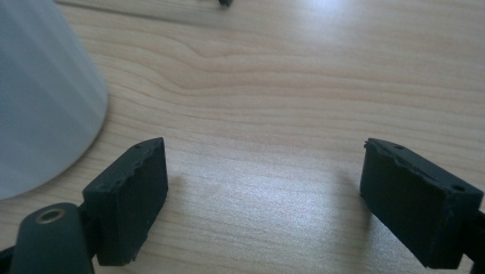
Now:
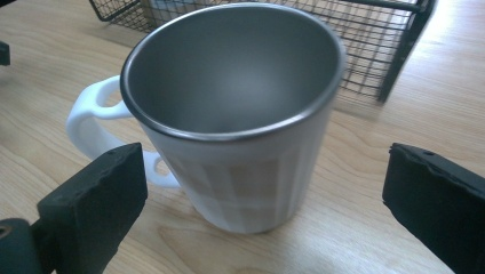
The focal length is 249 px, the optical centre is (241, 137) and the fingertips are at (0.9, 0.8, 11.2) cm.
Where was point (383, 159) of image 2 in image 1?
[218, 69]
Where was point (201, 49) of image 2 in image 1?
out of view
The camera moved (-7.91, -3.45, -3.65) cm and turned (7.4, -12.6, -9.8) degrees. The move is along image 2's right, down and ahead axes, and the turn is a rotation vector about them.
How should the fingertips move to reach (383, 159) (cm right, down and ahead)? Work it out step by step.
Match in image 1: (218, 69)
Lens distortion: small
Without the rotation = (218, 69) rotated by (-7.4, 12.6, 9.8) degrees = (282, 104)
Parallax in x = 282 - 383 = -101 px
Pixels from centre = 282 - 241 = 41 px
Depth = (focal length · move right - pixels from centre · move ahead) / parallax = (249 · (-7.91) - 41 · (-3.65)) / (-101) = (-1969.59 - (-149.65)) / (-101) = -1819.94 / (-101) = 18.0 cm
Right of the camera = (x - centre x) · depth / focal length = (383 - 241) · 18.0 / 249 = 10.3 cm
Down from the camera = (y - centre y) · depth / focal length = (159 - 137) · 18.0 / 249 = 1.6 cm
From the fingertips = (right, down, depth) - fingertips = (10.3, 1.6, 18.0) - (0.9, 0.8, 11.2) = (9.4, 0.8, 6.8) cm
Is that point where the fingertips would close? no
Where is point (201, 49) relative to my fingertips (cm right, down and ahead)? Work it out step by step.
Match in image 1: out of view, so can't triangulate
Estimated depth ≈ 12.3 cm
Right of the camera = (x - centre x) · depth / focal length = (201 - 241) · 12.3 / 249 = -2.0 cm
Down from the camera = (y - centre y) · depth / focal length = (49 - 137) · 12.3 / 249 = -4.3 cm
From the fingertips = (right, down, depth) - fingertips = (-2.0, -4.3, 12.3) - (0.9, 0.8, 11.2) = (-2.9, -5.1, 1.1) cm
Is that point where the fingertips would close? no
